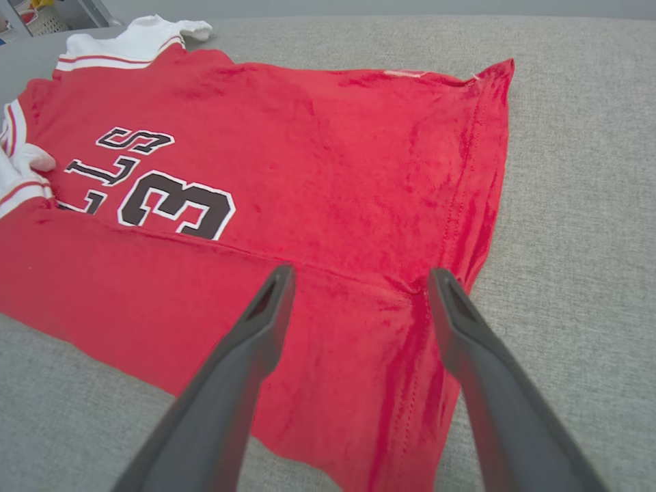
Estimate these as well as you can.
foreground pick, point x=538, y=59 vs point x=575, y=354: Point x=575, y=354.
point x=190, y=67 distance from viewpoint: 29.0 cm.
nearer the camera, point x=178, y=322 or point x=95, y=238: Point x=178, y=322.
less depth (point x=214, y=58 vs point x=170, y=339): Point x=170, y=339.
point x=575, y=354 to point x=214, y=58 dist: 32.3 cm.
